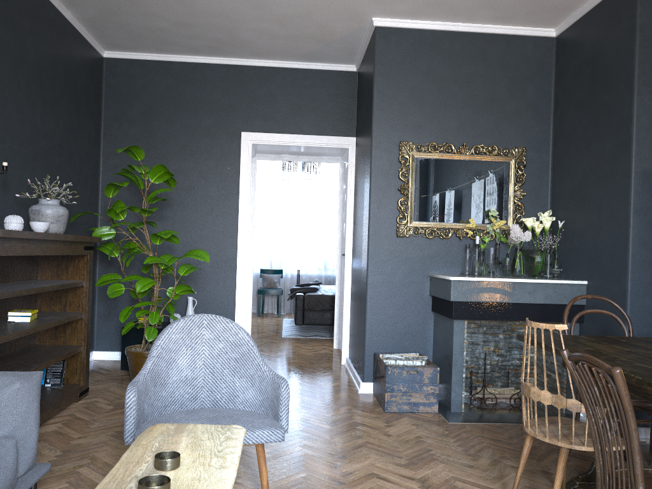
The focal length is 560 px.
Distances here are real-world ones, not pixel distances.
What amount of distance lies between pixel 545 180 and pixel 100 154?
4.11 meters

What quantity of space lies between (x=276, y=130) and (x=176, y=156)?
40.4 inches

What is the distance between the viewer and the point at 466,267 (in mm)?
4513

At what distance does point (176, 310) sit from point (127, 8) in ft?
8.95

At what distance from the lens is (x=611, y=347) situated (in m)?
2.55

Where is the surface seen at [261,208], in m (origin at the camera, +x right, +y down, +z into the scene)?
(-1.16, -0.81, 10.11)

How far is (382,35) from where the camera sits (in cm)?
455

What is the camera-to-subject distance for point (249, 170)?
5601mm

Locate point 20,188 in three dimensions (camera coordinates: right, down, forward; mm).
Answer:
(-2113, -448, 3908)

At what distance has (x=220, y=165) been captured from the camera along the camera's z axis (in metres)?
5.59

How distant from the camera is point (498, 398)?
167 inches

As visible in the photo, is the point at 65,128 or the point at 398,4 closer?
the point at 398,4

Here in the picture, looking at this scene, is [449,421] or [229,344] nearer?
[229,344]

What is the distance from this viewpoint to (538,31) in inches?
182

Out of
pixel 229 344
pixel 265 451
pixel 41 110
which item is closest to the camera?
pixel 229 344

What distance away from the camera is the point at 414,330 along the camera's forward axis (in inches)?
180

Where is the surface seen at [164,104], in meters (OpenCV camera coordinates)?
(-1.59, -1.47, 5.55)

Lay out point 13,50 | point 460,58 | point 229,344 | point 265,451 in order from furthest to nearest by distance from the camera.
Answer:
point 460,58
point 13,50
point 265,451
point 229,344

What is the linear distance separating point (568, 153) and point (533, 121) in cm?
44

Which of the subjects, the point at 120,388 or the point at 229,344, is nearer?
the point at 229,344

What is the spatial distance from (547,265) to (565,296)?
290 mm

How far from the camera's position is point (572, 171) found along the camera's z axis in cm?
431

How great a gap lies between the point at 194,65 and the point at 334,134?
5.04ft
